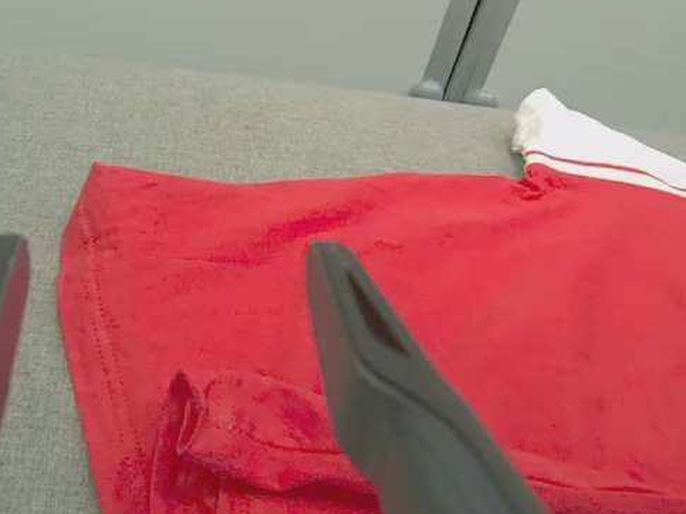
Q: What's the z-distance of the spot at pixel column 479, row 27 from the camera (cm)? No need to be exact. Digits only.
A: 86
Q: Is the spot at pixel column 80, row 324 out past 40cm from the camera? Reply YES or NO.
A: NO.
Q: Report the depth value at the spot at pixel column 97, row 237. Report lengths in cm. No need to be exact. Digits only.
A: 28
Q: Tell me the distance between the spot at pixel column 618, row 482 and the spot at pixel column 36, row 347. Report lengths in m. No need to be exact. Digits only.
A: 0.19
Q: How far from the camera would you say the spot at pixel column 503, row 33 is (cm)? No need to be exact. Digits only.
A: 87
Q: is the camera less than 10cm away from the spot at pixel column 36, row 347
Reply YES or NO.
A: NO.
